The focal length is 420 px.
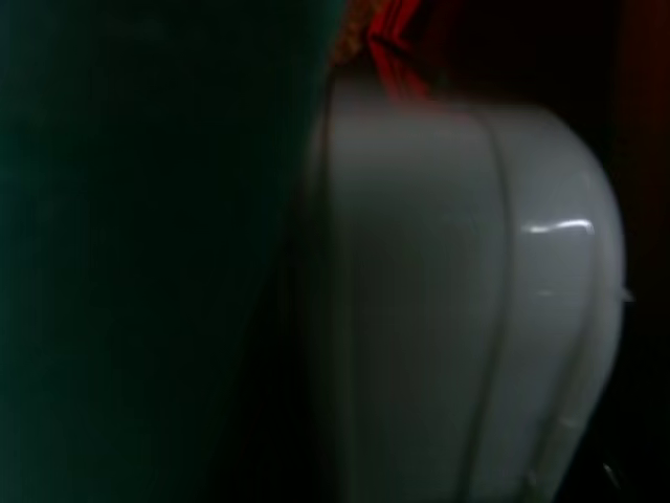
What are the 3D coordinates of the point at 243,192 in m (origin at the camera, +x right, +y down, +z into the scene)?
(-0.014, -0.009, 0.062)

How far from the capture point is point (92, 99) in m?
0.058

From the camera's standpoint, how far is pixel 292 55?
2.45 inches

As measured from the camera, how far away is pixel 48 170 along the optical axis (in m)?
0.066

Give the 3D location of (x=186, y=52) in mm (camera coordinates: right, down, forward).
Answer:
(-21, -29, 58)

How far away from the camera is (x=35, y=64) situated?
57 millimetres

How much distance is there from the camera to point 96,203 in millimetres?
60

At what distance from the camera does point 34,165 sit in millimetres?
67

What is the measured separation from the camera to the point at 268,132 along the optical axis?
6.2cm

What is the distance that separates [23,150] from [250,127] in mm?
38

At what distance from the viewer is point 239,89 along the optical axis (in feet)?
0.197

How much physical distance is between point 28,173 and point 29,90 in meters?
0.017

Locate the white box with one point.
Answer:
(461, 304)

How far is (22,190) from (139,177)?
0.027 m
